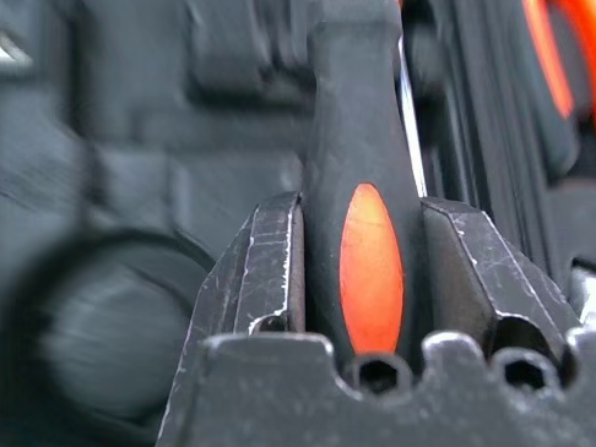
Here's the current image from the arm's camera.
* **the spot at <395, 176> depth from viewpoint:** 88 millimeters
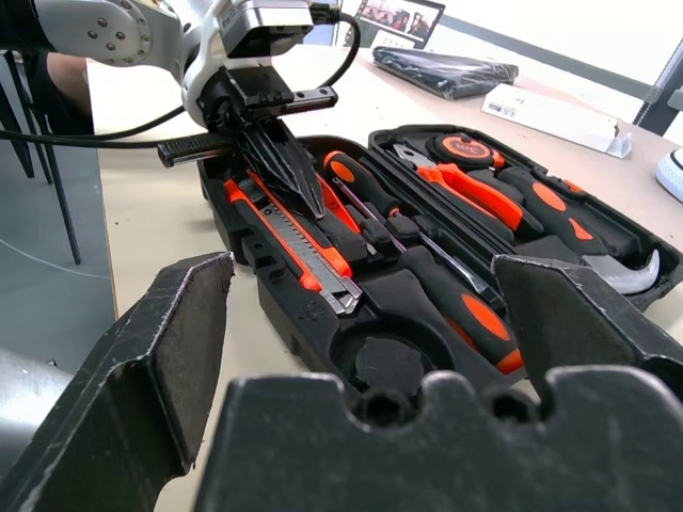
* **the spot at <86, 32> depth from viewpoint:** 274 millimeters
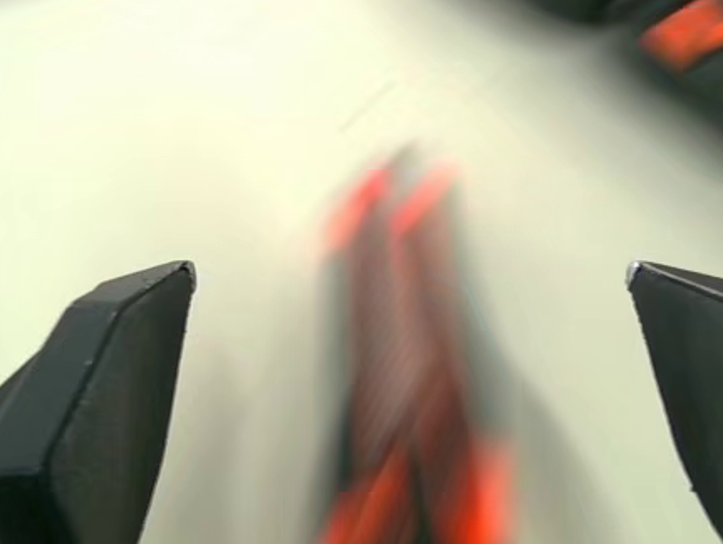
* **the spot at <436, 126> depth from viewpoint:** 220 millimeters
